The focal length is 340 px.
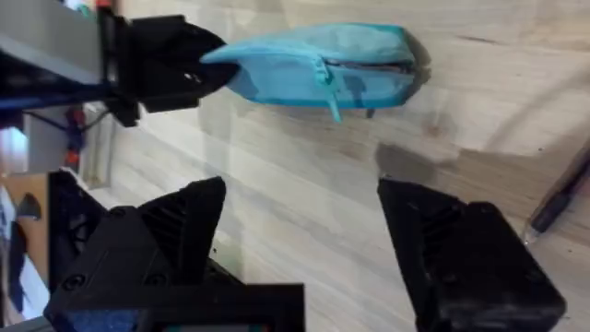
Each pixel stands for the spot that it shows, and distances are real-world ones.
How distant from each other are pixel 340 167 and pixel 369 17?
159mm

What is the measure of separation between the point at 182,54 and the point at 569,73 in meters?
0.335

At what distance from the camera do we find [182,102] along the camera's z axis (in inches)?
13.27

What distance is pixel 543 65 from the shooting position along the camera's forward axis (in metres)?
0.259

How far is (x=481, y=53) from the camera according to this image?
0.931ft

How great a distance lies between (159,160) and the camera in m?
0.605

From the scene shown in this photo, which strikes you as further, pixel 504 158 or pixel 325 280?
pixel 325 280

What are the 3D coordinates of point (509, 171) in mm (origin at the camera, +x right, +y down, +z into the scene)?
(175, 8, 281)

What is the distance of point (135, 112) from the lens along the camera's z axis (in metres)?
0.325

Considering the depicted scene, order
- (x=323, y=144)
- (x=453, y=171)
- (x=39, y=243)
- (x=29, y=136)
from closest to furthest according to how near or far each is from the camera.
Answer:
(x=453, y=171) < (x=323, y=144) < (x=29, y=136) < (x=39, y=243)

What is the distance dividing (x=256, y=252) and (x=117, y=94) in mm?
280

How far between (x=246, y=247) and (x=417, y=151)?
0.287 metres

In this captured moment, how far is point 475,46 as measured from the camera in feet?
0.938

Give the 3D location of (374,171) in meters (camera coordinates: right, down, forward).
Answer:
(0.079, 0.011, 0.355)

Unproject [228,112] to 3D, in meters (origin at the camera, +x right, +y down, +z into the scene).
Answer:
(-0.101, -0.069, 0.482)

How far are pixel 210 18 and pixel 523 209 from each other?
445 mm

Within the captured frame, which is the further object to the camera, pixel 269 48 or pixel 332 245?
pixel 332 245

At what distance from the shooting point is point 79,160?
28.25 inches

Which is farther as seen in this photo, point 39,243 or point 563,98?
point 39,243

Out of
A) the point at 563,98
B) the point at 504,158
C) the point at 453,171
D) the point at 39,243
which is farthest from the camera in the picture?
the point at 39,243

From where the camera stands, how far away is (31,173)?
27.22 inches

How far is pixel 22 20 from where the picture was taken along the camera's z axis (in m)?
0.242

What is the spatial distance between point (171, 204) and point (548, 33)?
0.956 feet
